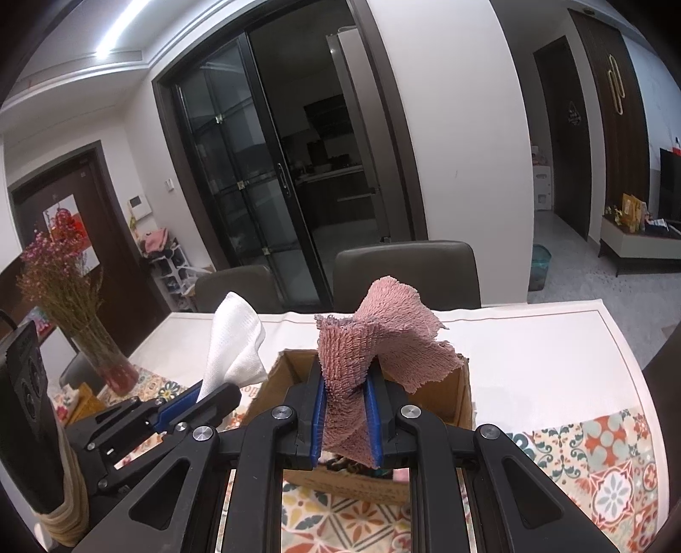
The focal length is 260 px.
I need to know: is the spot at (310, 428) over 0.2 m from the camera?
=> no
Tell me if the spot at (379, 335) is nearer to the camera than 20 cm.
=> yes
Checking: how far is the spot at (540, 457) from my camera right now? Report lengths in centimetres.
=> 22.8 cm
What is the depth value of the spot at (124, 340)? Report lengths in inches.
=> 60.1 in
